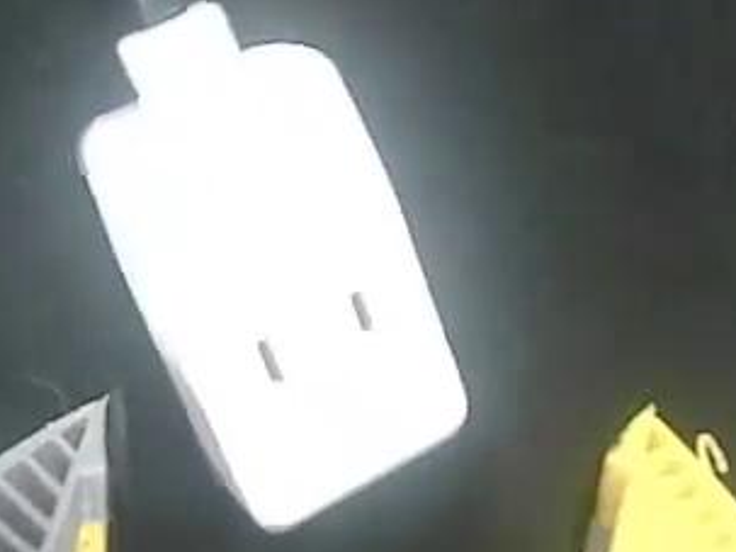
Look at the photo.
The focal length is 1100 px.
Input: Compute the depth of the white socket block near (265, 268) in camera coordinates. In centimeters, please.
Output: 12.3 centimeters.
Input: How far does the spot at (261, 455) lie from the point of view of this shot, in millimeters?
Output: 125 millimeters.
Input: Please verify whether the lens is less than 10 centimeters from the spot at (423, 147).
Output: No.
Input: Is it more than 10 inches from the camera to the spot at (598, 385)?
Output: No.
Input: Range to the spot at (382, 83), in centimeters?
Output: 14.0 centimeters.
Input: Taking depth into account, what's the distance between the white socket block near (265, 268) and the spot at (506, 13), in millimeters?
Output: 48 millimeters.
